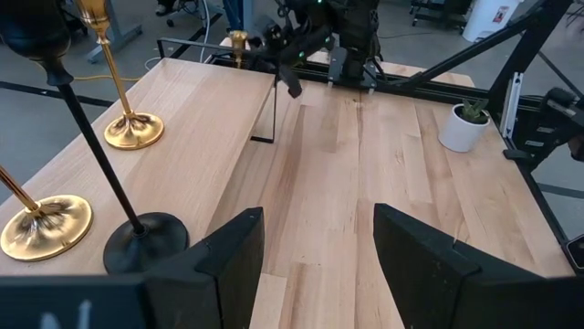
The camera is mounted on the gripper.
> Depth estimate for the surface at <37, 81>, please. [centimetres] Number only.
209.1
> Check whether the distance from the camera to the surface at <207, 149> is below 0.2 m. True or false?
false
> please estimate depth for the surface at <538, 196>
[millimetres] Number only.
557
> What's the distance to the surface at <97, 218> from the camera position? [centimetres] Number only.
27.8
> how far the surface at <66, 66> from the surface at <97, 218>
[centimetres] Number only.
267.1
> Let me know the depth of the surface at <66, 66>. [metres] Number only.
2.264
